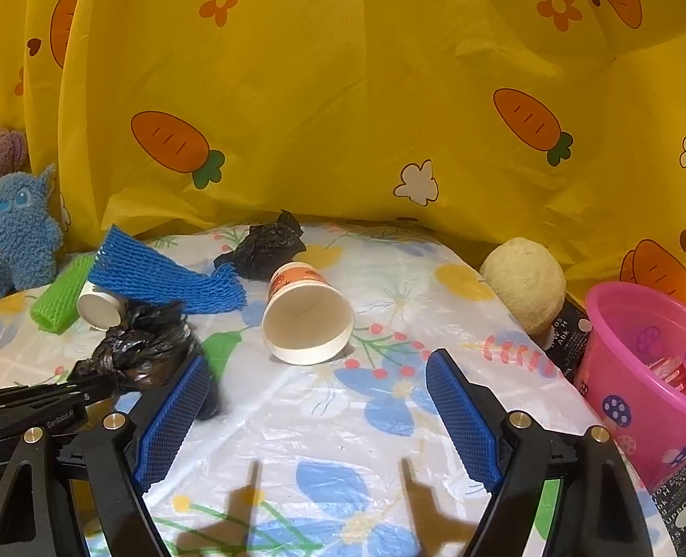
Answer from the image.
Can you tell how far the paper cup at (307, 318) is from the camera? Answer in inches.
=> About 9.7 inches.
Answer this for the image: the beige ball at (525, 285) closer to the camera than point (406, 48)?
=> No.
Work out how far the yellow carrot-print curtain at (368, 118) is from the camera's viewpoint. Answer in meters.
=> About 0.328 meters.
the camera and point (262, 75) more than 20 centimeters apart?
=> Yes.
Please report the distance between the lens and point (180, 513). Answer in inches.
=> About 5.1 inches.
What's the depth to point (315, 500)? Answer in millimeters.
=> About 153 millimeters.
